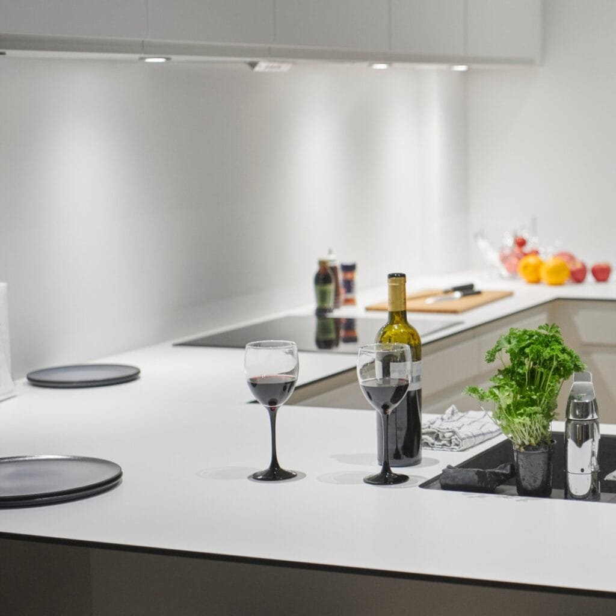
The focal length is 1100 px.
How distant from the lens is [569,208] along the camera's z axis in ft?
15.7

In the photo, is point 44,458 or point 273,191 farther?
point 273,191

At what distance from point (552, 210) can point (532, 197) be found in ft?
0.36

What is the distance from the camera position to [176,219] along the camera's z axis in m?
3.31

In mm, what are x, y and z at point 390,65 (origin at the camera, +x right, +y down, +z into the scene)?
(260, -762, 3449)

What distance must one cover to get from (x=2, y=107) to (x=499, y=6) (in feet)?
7.48

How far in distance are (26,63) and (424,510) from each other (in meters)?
1.74

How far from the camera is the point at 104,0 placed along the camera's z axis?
2.33m

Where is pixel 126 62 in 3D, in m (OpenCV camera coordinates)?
(-0.51, -0.69, 3.08)

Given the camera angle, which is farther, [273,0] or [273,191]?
[273,191]

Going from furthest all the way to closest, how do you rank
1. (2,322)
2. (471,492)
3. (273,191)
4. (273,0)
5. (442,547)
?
(273,191)
(273,0)
(2,322)
(471,492)
(442,547)

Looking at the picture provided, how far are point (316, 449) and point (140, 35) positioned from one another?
108 cm

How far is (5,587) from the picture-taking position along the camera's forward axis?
1.61 metres

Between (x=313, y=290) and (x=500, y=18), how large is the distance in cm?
130

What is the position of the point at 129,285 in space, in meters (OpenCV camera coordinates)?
(-0.51, -0.06, 3.13)

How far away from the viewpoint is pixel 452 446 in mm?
1892

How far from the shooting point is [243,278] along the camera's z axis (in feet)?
12.0

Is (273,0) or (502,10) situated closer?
(273,0)

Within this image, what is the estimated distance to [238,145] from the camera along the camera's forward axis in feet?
11.8

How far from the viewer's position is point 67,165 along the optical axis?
2.89m

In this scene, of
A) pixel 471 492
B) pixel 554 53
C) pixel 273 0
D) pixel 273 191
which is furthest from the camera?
pixel 554 53

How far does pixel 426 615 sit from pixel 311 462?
435 millimetres

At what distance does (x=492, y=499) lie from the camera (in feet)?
5.18
